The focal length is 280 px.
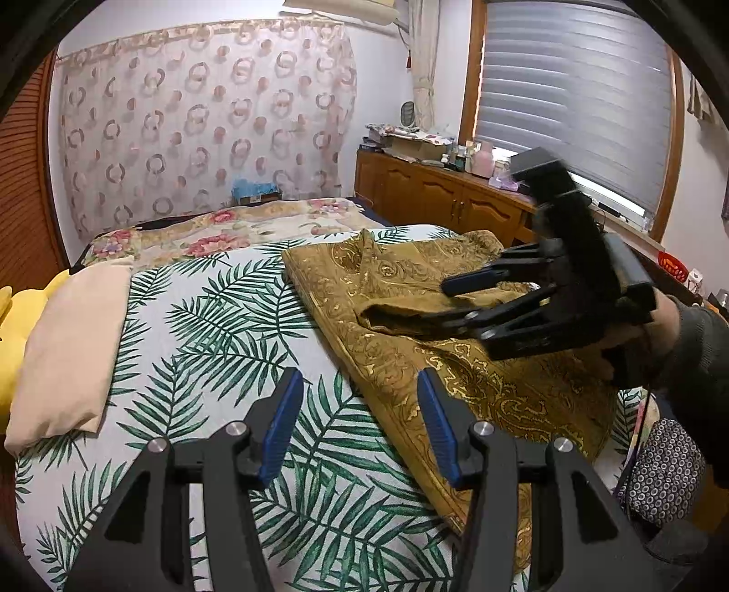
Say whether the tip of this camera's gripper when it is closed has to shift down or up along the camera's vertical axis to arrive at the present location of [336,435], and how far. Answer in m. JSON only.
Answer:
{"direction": "down", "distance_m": 0.056}

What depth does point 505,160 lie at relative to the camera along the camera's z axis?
1.36m

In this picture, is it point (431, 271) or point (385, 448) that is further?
point (431, 271)

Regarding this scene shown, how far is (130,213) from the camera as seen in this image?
138.1cm

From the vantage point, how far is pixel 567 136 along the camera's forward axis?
1078 mm

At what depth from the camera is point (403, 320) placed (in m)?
0.23

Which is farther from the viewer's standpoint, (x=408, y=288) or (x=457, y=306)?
(x=408, y=288)

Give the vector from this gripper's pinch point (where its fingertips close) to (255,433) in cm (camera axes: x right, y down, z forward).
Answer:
(-3.2, 0.5, -5.5)

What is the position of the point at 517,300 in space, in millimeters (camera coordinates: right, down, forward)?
(106, -1, 169)

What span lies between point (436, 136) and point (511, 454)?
81.66 inches

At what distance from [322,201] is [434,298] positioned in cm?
136.4

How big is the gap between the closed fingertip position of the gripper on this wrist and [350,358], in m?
0.09

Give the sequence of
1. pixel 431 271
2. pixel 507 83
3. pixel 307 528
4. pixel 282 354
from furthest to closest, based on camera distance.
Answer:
pixel 507 83 → pixel 431 271 → pixel 282 354 → pixel 307 528

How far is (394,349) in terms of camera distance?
0.696ft

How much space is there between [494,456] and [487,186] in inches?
59.92

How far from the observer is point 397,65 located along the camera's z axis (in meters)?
1.74

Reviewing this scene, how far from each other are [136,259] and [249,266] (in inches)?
36.76

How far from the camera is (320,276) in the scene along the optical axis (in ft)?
0.96

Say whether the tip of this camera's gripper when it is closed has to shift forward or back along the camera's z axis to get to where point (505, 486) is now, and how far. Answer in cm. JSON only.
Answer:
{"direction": "back", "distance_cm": 7.9}

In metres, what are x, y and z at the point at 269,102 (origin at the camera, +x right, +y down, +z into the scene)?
(-0.646, -1.401, 1.516)

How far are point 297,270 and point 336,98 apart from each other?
6.794ft

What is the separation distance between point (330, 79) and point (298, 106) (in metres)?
0.33

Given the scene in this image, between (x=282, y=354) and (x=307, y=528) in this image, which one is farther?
(x=282, y=354)

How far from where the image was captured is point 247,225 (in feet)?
3.79

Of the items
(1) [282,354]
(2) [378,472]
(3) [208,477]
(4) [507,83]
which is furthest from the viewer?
(4) [507,83]

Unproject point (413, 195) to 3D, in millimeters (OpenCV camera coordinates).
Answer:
(342, -703, 1726)

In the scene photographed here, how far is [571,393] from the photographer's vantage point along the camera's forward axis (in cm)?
17.2
